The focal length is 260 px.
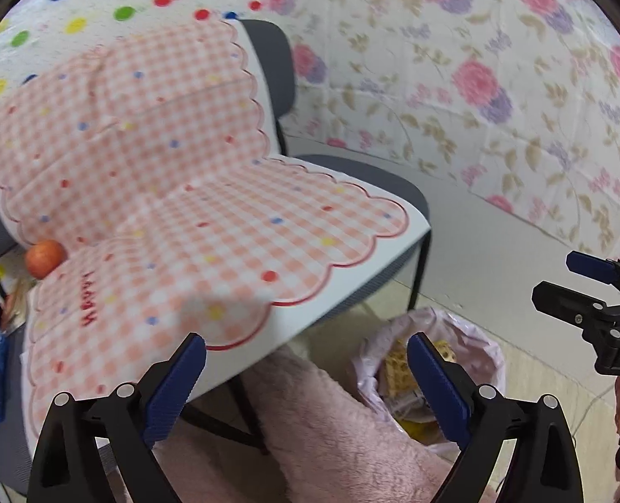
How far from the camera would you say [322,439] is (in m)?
0.233

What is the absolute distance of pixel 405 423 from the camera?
0.405 metres

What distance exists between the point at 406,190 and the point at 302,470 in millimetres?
424

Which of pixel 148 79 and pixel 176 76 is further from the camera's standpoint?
pixel 176 76

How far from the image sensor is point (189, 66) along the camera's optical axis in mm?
355

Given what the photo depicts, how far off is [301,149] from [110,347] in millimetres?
808

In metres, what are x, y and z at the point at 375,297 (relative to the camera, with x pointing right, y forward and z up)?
(0.215, 0.828, -0.151)

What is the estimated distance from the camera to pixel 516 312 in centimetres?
59.2

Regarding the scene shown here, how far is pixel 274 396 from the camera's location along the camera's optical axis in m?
0.297

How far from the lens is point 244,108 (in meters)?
0.456

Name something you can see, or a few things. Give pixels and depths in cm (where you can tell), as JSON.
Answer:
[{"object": "pink checked cloth", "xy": [168, 205], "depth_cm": 38.7}, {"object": "grey chair", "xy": [370, 176], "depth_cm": 43.4}, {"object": "orange fruit", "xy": [45, 253]}, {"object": "pink fleece-covered leg", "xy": [328, 433], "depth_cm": 23.7}, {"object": "flowered wall", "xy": [493, 83], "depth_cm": 37.1}]

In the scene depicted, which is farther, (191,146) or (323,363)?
(323,363)

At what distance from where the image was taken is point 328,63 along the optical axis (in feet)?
1.954

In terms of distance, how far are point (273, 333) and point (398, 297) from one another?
0.695 m

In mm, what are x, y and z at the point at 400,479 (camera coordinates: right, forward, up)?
(92, 172, -224)

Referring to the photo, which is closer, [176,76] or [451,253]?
[176,76]

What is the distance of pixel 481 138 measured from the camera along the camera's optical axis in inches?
18.27

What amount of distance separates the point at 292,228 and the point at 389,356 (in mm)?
281
